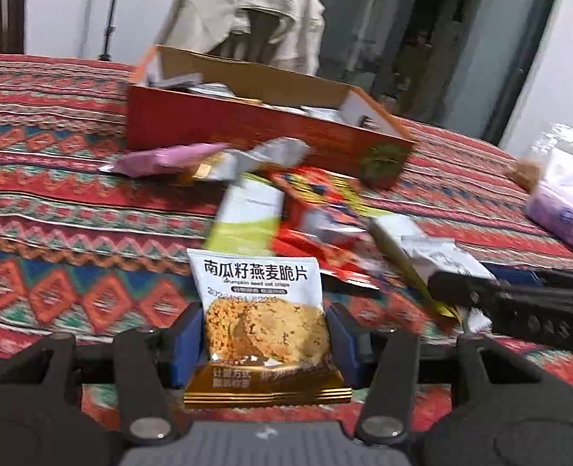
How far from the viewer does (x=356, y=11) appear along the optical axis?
231.7cm

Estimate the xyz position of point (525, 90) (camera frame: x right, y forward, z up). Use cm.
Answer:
(174.6, 236.8, 99.7)

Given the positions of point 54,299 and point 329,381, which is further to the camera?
point 54,299

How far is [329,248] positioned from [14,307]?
0.219 m

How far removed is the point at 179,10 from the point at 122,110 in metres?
0.895

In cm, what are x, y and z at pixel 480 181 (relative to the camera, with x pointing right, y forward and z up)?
(33.6, 62.8, 8.5)

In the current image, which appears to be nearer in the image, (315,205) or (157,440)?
(157,440)

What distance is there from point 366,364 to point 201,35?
4.218ft

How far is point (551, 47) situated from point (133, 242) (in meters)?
3.037

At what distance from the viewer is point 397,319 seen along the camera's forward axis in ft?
0.941

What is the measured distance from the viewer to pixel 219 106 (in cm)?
36.9

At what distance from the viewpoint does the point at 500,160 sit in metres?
0.815

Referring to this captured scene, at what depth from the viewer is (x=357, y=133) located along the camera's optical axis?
416mm

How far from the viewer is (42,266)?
0.734 ft

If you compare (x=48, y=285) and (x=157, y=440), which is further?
(x=48, y=285)

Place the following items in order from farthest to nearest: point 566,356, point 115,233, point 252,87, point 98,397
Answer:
point 252,87
point 566,356
point 115,233
point 98,397

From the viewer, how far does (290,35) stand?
4.045ft

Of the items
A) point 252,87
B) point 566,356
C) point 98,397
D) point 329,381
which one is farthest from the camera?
point 252,87

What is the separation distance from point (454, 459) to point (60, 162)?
376 mm

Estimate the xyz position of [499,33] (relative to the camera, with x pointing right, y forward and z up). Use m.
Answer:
(1.438, 2.127, 1.294)

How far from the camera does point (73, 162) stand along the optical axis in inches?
12.99

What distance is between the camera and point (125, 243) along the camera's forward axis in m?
0.269

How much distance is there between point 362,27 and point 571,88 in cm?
156.8
